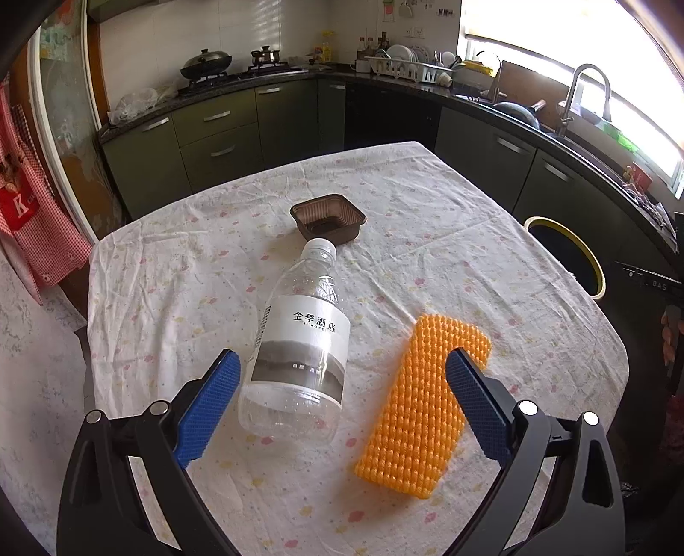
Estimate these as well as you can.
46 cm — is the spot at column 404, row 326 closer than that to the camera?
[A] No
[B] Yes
B
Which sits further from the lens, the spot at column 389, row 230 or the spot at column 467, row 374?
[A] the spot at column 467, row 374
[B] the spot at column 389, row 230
B
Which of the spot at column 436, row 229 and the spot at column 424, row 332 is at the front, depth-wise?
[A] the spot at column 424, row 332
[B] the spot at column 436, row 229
A
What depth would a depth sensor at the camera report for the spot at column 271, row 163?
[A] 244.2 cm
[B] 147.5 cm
B
